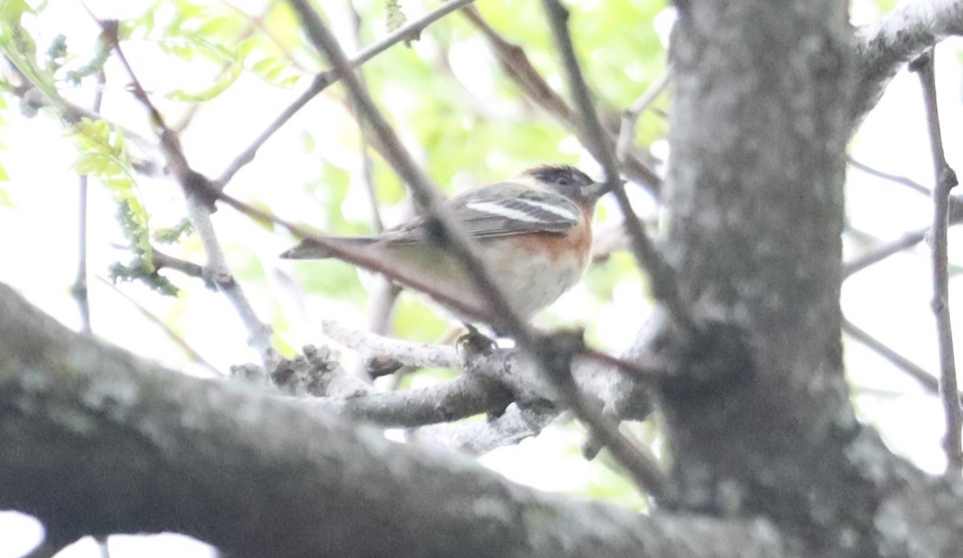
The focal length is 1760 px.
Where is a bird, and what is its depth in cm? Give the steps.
Location: (502, 239)
Endpoints: (283, 256), (589, 225)
Apparent size = √((589 − 283)² + (256 − 225)²) = 308 px
Real size ≈ 13.8 cm
Distance from the camera = focal length × real size / apparent size = 1760 × 13.8 / 308 = 78.9 cm
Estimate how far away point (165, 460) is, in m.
0.37
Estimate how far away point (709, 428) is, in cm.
42.4
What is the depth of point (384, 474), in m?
0.38
